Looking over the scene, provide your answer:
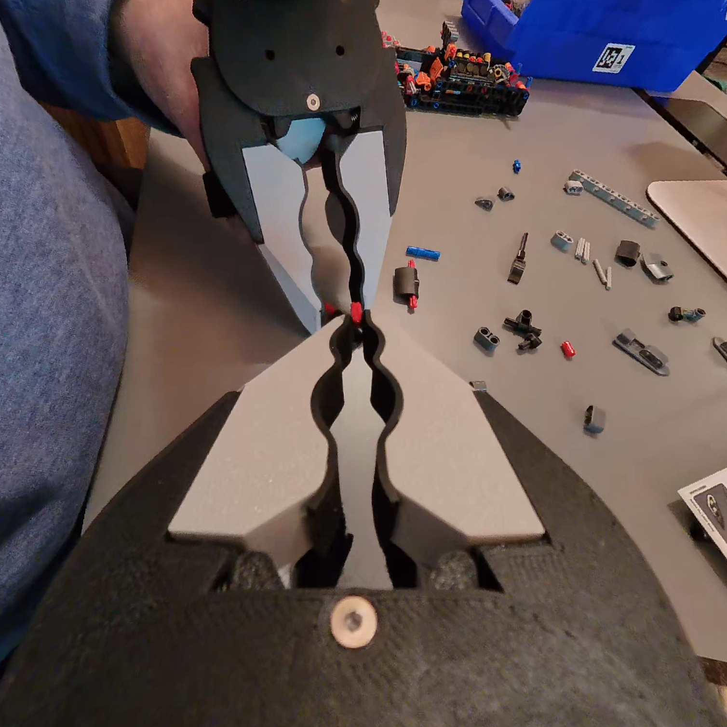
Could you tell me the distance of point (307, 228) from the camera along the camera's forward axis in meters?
0.275

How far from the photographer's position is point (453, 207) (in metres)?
0.316

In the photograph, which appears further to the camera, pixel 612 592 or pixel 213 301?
pixel 213 301

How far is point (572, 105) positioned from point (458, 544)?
57.2 cm

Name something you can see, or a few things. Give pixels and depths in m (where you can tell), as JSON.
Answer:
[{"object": "blue bin", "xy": [597, 26], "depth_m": 0.441}, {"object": "partly built model", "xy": [462, 81], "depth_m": 0.385}, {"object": "red pin", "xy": [355, 313]}]

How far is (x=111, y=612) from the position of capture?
0.054 metres

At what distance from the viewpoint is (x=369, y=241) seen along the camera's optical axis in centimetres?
20.3

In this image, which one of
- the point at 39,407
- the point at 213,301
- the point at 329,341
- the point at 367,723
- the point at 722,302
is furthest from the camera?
the point at 722,302

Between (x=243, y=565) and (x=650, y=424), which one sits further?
(x=650, y=424)

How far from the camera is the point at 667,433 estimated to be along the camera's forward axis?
0.766ft

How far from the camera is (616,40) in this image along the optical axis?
0.458 m

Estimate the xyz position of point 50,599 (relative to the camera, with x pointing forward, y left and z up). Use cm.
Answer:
(5.6, 4.5, -3.3)

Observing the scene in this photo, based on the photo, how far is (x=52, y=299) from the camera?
0.148 metres

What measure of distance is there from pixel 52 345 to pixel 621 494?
0.892 ft

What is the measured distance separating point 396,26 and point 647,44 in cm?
31.1

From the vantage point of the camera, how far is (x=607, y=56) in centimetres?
47.3

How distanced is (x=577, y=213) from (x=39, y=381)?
0.391 metres

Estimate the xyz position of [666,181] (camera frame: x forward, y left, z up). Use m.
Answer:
(0.398, -0.310, 0.188)
